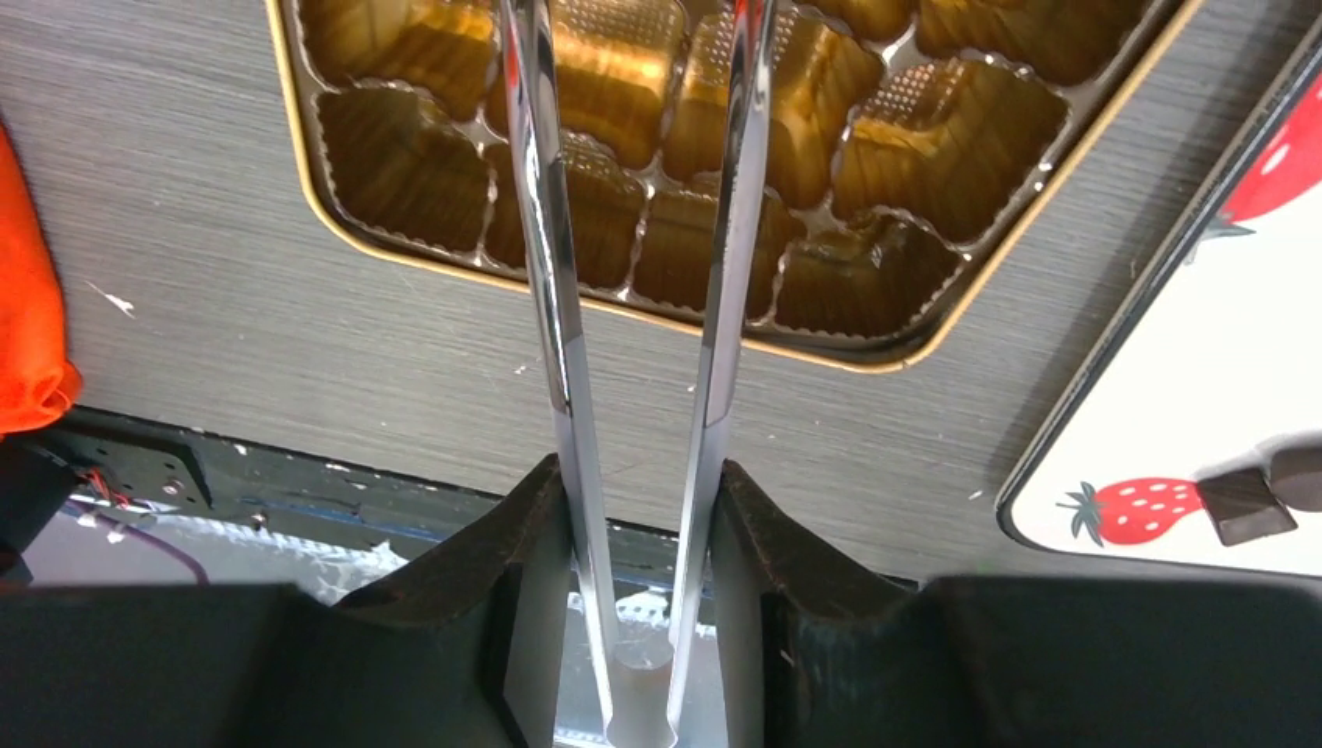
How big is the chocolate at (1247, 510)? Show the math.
Actual size ~ 2.9 cm
Opposite edges: (1237, 470), (1255, 538)
Size in pixels = sqrt((1255 - 1237)**2 + (538 - 470)**2) = 70 px
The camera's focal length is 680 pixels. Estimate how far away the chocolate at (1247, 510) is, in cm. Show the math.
Distance from the camera = focal length * actual size / size in pixels = 680 * 2.9 / 70 = 28.2 cm
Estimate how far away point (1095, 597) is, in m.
0.034
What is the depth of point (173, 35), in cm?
21.3
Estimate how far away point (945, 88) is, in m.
0.164
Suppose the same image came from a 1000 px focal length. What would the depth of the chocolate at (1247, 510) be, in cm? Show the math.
Distance from the camera = focal length * actual size / size in pixels = 1000 * 2.9 / 70 = 41.4 cm
